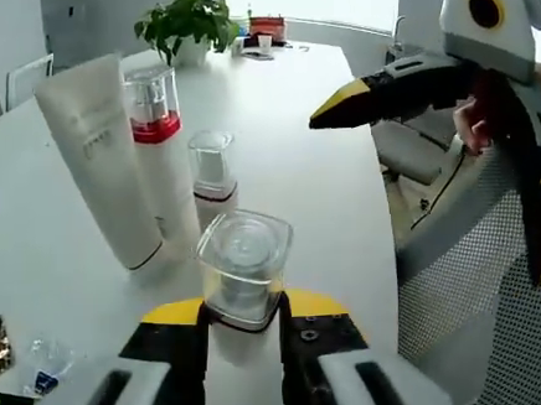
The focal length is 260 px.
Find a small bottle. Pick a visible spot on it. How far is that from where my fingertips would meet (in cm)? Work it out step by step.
Where the fingertips would meet: pixel (231, 274), depth: about 12.4 cm
Small bottle: pixel (214, 180), depth: about 18.3 cm
Forward = object depth - fingertip depth = 18.3 - 12.4 = 5.9 cm
Right of the fingertips: about -1.3 cm
Down from the fingertips: about -4.6 cm
Total distance = sqrt(forward^2 + right^2 + down^2) = sqrt(5.9^2 + (-1.3)^2 + (-4.6)^2) = 7.6 cm
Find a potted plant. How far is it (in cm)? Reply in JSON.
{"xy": [180, 29], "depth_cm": 78.2}
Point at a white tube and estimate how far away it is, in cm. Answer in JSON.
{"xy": [81, 105], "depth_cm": 12.3}
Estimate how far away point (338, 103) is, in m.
0.155
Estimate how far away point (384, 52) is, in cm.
185.8
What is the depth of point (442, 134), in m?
1.129
